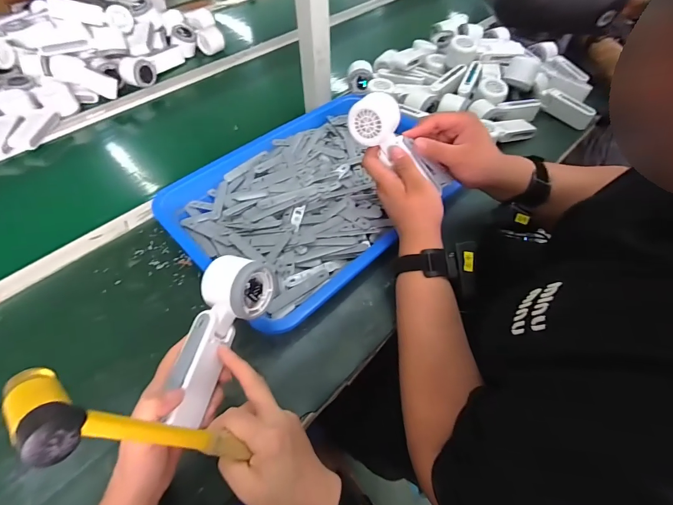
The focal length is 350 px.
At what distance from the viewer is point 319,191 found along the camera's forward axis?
0.55 m

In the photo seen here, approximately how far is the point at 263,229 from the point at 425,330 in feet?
0.88

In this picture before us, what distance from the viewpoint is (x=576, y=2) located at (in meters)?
0.13

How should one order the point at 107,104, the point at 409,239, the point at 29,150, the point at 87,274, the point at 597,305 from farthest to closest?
1. the point at 107,104
2. the point at 29,150
3. the point at 87,274
4. the point at 409,239
5. the point at 597,305

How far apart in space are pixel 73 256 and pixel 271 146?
36.5 cm

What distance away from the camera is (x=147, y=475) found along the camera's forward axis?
284mm

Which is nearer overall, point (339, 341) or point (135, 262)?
point (339, 341)

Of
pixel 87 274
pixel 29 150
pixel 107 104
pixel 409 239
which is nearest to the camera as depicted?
pixel 409 239

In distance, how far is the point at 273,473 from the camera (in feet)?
0.93

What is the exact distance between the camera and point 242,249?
50.6 centimetres

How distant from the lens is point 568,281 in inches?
13.79

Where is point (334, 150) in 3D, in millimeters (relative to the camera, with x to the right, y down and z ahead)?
(-4, -182, 626)

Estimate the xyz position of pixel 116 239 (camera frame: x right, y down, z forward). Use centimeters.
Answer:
(-34.6, -2.1, 55.2)

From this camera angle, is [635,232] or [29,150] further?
[29,150]

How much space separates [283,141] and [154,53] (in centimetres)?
49.3

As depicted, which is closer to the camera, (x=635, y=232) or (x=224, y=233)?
(x=635, y=232)

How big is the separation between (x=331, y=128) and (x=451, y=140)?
0.920 ft

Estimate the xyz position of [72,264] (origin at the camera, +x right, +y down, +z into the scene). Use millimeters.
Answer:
(-391, 17, 520)

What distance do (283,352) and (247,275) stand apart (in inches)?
5.75

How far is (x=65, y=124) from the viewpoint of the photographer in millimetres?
743

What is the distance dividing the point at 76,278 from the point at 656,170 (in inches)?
26.36

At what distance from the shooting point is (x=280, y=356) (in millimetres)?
439

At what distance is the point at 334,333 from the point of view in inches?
18.31
